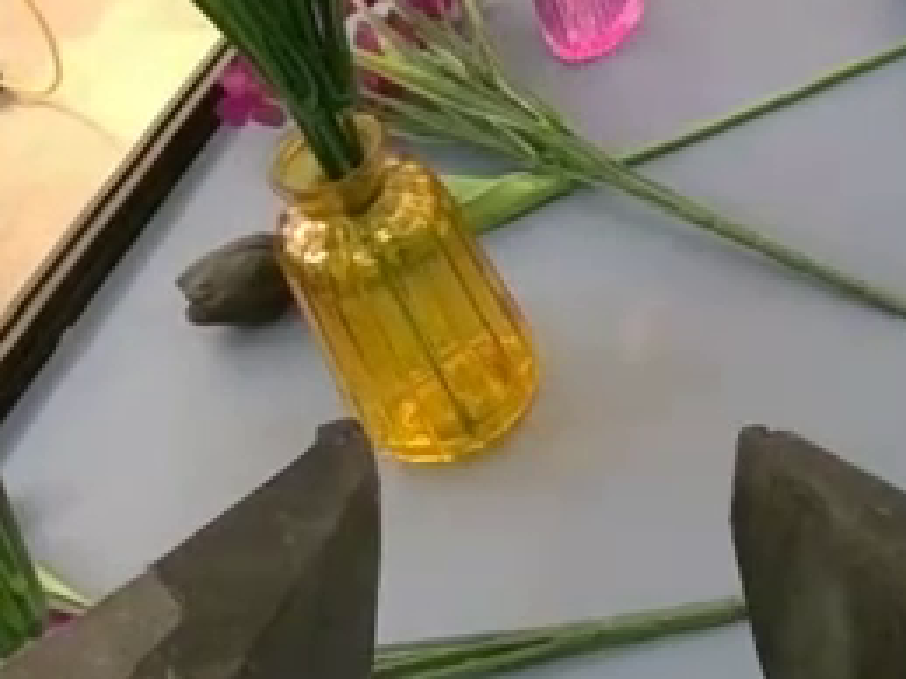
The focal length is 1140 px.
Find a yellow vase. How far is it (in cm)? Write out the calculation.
Pixel: (404, 302)
Edges: (315, 334), (476, 242)
Apparent size = sqrt((476 - 315)^2 + (334 - 242)^2) = 185 px
Physical size: about 5.6 cm
Distance from the camera = focal length * physical size / apparent size = 1140 * 5.6 / 185 = 34.5 cm
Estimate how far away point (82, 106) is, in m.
2.45
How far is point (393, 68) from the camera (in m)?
0.47
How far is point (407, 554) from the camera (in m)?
0.35
